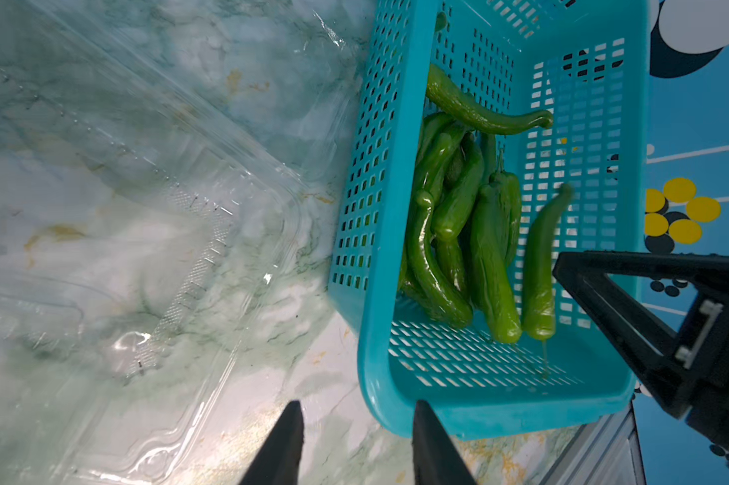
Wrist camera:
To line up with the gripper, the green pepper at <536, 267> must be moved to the left in this image.
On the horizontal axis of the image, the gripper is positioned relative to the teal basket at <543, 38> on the left.
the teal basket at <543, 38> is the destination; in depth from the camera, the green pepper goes farther
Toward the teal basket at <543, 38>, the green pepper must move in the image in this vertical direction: up.
